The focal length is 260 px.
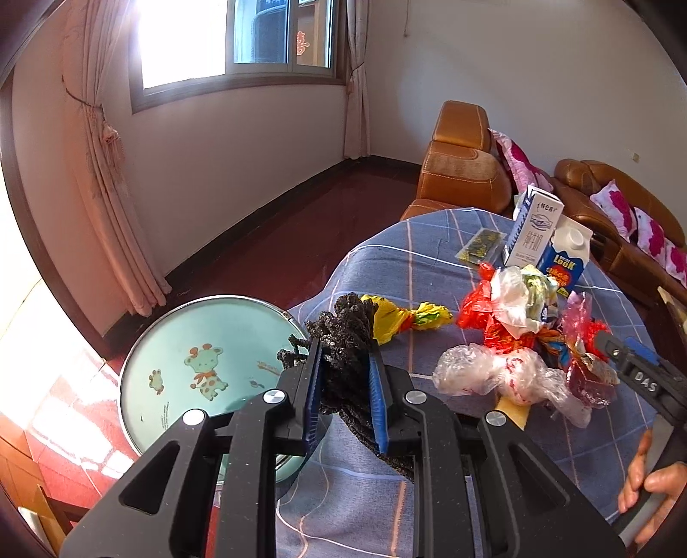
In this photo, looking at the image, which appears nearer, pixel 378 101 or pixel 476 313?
pixel 476 313

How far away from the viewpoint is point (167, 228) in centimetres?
96.3

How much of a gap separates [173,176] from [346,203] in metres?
1.258

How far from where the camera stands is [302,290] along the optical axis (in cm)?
119.6

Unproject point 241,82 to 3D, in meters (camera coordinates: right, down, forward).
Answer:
(-0.519, -1.011, 0.984)

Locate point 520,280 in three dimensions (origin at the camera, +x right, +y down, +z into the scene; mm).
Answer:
(159, -2, 202)

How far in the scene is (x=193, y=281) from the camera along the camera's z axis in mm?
1177

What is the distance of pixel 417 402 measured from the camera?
73 mm

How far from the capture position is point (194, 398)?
12.69 inches

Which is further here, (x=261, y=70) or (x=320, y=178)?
(x=320, y=178)

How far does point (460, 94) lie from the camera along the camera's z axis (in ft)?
5.791

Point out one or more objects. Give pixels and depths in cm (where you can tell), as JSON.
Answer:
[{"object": "yellow wrapper", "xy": [403, 320], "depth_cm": 23.5}, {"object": "black mesh net", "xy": [343, 338]}, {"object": "red bag", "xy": [477, 300], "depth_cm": 24.1}, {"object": "flat dark packet", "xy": [481, 245], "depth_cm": 36.6}, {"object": "pale green basin", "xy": [193, 343], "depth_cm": 30.4}]

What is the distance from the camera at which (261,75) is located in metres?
1.088

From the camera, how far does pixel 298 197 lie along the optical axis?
73.61 inches

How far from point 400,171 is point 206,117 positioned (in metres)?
1.975

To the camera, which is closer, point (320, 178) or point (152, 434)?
point (152, 434)

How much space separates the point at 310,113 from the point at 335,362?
197.2 centimetres

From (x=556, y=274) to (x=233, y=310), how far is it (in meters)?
0.459
